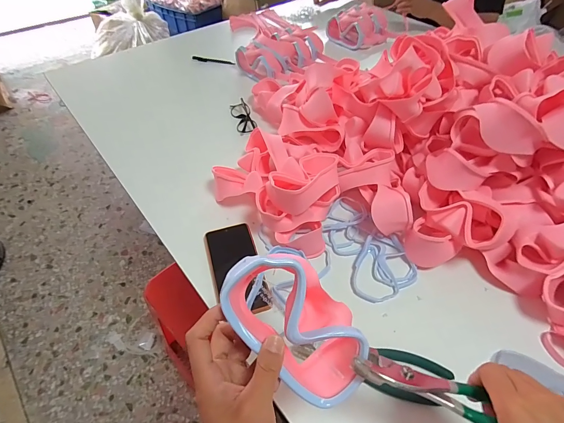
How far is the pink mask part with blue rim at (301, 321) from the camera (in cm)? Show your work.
Endpoints: (235, 264), (357, 386)
Real span ≈ 15.6 cm
Span in pixels = √((357 − 235)² + (386 − 264)²) = 173 px
Focal length ≈ 320 px
Depth = focal length × real span / span in pixels = 320 × 15.6 / 173 = 28.9 cm
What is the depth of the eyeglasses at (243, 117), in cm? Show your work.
Endpoints: (236, 103), (249, 133)
Real span ≈ 8.0 cm
Span in pixels = √((249 − 236)² + (133 − 103)²) = 33 px
Depth = focal length × real span / span in pixels = 320 × 8.0 / 33 = 77.6 cm
